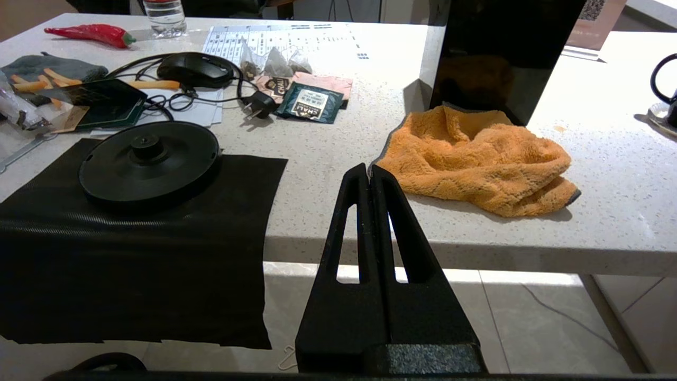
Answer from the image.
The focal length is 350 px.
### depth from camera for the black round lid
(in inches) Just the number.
13.6

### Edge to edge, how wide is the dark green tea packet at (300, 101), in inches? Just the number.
2.9

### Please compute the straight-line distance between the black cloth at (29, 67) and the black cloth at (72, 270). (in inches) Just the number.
15.4

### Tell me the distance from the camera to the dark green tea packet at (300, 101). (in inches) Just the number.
18.3

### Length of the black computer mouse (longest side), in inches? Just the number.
4.1

